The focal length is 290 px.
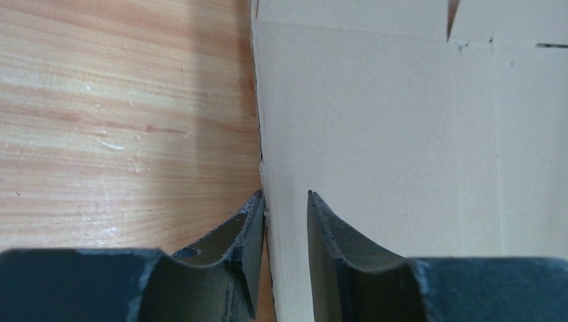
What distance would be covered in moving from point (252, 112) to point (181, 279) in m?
0.155

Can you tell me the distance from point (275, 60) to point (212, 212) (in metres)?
0.104

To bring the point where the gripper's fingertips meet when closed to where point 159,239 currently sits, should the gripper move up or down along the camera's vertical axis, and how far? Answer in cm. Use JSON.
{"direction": "down", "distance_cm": 2.5}

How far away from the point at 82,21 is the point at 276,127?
118 mm

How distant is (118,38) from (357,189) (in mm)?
172

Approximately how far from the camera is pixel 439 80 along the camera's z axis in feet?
0.744

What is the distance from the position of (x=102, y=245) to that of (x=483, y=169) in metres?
0.280

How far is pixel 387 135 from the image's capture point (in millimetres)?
212

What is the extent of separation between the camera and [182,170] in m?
0.168

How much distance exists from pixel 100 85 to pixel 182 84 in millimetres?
42

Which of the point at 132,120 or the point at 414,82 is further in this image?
the point at 414,82

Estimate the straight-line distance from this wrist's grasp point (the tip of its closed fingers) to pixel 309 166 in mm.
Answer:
48

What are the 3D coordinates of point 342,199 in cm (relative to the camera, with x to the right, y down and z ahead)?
(3.7, 2.5, 20.0)

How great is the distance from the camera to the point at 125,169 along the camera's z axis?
0.156 metres

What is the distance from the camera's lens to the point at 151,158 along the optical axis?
162 mm

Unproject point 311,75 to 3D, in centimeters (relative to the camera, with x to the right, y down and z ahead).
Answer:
(1.5, -5.9, 19.3)

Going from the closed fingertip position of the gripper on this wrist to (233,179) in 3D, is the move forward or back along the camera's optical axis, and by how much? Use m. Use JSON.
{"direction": "forward", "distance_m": 0.031}

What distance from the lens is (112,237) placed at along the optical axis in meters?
0.153

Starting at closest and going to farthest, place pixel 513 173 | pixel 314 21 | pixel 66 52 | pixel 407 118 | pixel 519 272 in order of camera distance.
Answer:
pixel 519 272 < pixel 66 52 < pixel 314 21 < pixel 407 118 < pixel 513 173

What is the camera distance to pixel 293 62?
190 millimetres

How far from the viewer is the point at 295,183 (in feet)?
0.619

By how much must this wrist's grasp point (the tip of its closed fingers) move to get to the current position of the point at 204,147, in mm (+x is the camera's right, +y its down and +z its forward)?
(-49, -27, 24)

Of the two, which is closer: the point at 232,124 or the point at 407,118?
the point at 232,124

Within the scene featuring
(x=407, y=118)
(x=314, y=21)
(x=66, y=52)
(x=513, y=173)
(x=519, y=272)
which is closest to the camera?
(x=519, y=272)

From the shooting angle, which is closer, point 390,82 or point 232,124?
point 232,124

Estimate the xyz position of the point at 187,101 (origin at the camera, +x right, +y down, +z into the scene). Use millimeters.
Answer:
(-60, -37, 170)

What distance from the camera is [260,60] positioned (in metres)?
0.184
